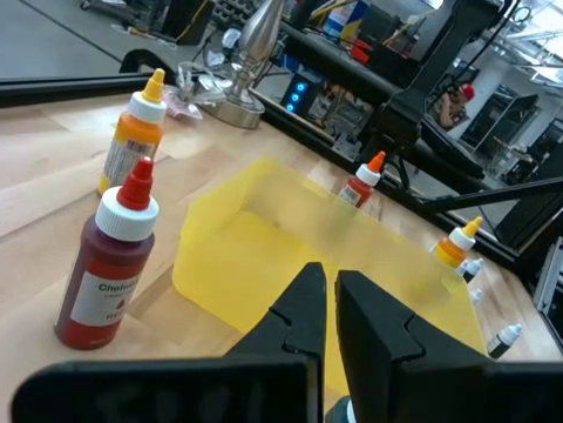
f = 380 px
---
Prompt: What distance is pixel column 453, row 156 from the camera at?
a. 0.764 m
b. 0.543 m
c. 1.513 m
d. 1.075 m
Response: d. 1.075 m

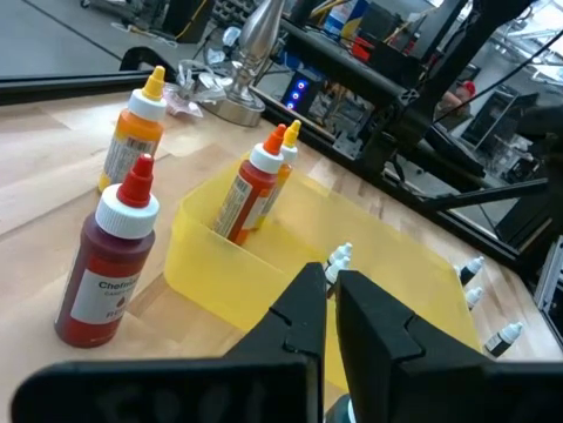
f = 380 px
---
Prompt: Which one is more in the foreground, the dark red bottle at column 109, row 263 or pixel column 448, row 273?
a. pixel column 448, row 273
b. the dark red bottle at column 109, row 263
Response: b. the dark red bottle at column 109, row 263

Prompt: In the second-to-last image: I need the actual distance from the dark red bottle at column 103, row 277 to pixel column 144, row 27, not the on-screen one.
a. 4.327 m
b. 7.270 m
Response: a. 4.327 m

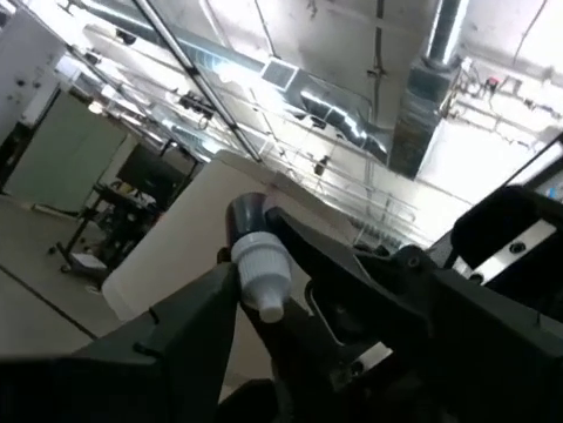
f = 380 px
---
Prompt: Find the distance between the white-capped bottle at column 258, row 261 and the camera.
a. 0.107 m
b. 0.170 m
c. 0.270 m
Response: a. 0.107 m

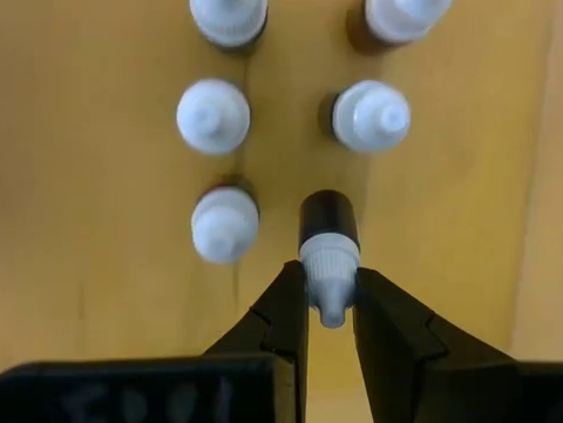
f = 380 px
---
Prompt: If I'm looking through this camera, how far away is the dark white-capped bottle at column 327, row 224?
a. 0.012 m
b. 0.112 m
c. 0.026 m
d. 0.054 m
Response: b. 0.112 m

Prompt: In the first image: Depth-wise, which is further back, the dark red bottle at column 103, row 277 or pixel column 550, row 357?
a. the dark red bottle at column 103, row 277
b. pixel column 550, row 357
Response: b. pixel column 550, row 357

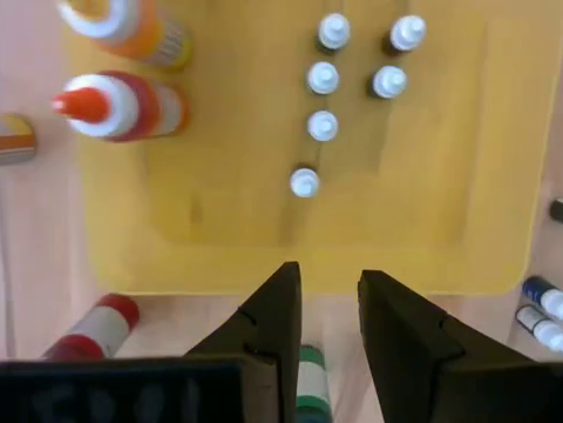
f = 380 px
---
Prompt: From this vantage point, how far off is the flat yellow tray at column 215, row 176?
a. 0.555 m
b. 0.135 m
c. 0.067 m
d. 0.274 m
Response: d. 0.274 m

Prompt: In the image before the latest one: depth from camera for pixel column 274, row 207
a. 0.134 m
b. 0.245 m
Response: a. 0.134 m

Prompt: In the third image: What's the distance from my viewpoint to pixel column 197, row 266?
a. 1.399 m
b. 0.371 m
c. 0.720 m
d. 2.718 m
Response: b. 0.371 m

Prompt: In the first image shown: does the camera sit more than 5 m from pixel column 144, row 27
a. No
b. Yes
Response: a. No

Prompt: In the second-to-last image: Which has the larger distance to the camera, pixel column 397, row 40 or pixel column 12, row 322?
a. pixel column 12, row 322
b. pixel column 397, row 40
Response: a. pixel column 12, row 322

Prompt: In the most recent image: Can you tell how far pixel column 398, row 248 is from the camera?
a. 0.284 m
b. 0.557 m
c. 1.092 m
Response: a. 0.284 m

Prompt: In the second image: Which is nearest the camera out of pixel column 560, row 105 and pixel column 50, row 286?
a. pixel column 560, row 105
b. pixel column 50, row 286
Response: b. pixel column 50, row 286

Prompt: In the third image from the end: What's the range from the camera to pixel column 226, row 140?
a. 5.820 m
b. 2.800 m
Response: a. 5.820 m

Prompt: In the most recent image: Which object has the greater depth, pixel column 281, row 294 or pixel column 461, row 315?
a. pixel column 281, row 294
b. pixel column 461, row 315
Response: b. pixel column 461, row 315

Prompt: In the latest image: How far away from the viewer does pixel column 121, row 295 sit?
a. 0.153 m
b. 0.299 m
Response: b. 0.299 m

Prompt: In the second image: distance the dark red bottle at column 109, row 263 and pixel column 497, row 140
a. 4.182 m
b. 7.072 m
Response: a. 4.182 m

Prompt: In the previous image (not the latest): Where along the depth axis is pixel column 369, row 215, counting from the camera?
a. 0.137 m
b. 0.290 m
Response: a. 0.137 m

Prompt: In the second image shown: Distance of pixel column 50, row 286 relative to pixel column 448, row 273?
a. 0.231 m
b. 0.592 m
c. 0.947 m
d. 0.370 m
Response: d. 0.370 m

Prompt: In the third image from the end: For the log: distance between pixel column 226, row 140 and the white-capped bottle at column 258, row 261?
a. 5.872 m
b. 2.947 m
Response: a. 5.872 m

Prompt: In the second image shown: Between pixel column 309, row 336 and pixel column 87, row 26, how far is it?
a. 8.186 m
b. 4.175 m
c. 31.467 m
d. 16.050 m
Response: b. 4.175 m

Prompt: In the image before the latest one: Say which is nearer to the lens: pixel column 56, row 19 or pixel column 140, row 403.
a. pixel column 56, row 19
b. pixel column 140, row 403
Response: b. pixel column 140, row 403

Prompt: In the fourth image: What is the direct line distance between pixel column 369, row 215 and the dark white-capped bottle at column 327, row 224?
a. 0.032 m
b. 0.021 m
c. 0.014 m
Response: a. 0.032 m

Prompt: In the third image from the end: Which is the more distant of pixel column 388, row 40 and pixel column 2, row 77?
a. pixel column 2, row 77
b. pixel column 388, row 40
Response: a. pixel column 2, row 77

